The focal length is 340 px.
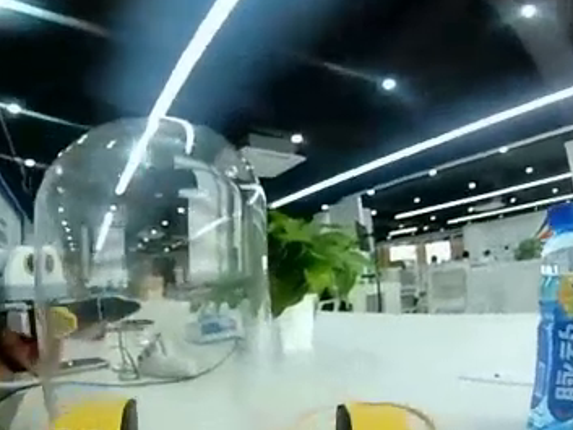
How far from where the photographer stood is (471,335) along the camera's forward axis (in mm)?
683

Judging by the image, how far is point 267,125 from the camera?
396.0 centimetres

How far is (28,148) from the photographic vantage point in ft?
11.444

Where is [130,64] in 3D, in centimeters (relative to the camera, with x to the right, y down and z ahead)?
(-132.5, -137.3, 261.8)

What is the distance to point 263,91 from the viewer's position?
3.349 meters

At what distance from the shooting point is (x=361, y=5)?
2315 millimetres

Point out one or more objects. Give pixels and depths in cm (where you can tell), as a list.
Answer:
- potted green plant [302,276]: 67.2 cm
- blue mizone bottle [565,346]

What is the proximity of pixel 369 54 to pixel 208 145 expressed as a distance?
3.145m

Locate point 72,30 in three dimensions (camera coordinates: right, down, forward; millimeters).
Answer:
(-1642, -1549, 2082)

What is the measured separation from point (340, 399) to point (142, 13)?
8.983 feet

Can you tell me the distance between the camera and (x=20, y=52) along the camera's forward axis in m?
2.092

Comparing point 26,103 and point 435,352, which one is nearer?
point 435,352

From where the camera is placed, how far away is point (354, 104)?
3590 mm

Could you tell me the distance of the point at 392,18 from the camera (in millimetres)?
2420

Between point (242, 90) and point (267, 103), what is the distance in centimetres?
34.1

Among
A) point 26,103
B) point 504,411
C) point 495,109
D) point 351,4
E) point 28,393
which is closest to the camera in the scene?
point 504,411

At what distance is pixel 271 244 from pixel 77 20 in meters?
2.584
